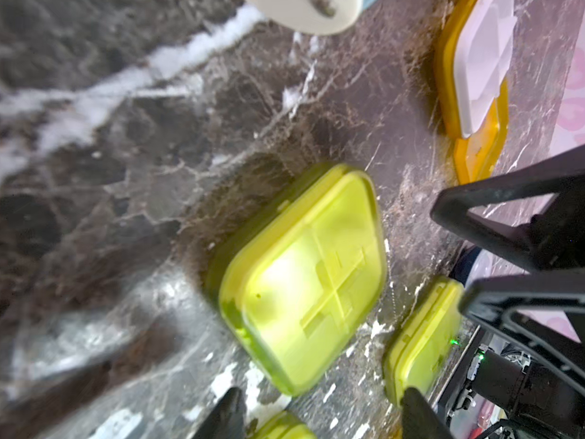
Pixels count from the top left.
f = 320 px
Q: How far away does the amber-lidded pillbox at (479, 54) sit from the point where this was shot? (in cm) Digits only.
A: 15.6
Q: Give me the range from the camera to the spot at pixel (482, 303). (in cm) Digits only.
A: 9.9
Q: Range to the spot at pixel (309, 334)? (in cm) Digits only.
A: 11.6
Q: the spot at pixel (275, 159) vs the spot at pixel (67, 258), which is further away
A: spot at pixel (275, 159)
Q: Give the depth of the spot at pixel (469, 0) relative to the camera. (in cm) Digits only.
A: 15.3
